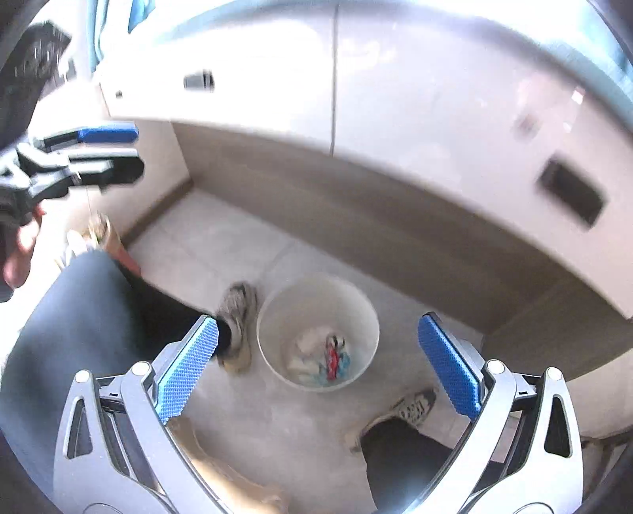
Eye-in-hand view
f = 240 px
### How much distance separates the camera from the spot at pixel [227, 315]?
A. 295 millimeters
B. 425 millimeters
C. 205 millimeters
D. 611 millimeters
D.

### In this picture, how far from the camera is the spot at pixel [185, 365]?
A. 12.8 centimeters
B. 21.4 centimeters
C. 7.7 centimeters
C.

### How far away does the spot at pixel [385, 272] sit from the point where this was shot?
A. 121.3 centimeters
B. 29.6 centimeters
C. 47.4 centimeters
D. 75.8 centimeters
D.

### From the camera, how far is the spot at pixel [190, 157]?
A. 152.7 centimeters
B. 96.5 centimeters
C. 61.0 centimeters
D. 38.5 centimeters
B.

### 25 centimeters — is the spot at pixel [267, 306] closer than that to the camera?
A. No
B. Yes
A.

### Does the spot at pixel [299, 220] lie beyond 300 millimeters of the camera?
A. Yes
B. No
A.

